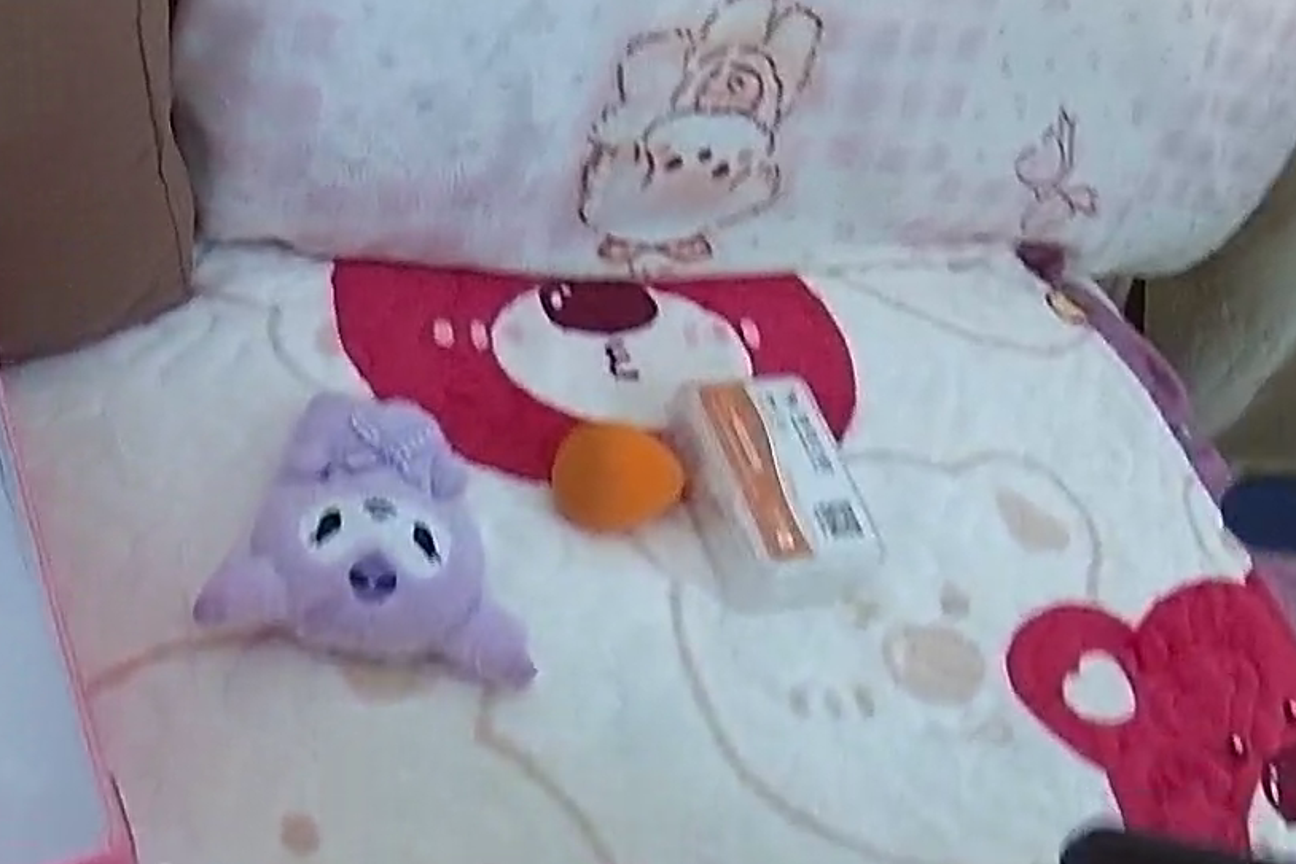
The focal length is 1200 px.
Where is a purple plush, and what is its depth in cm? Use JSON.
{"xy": [365, 564], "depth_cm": 37.1}
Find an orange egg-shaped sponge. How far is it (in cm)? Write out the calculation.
Location: (615, 476)
Endpoints: (550, 475), (685, 483)
Size in pixels = sqrt((685 - 550)**2 + (483 - 475)**2) = 135 px
Physical size ~ 5.0 cm
Distance from the camera = focal length * physical size / size in pixels = 1200 * 5.0 / 135 = 44.4 cm
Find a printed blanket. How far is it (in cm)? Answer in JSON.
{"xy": [551, 770], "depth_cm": 39.1}
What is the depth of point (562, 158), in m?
0.442
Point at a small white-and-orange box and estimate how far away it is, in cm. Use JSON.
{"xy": [782, 490], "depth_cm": 43.4}
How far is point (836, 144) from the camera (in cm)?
48.1
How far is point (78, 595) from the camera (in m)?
0.376
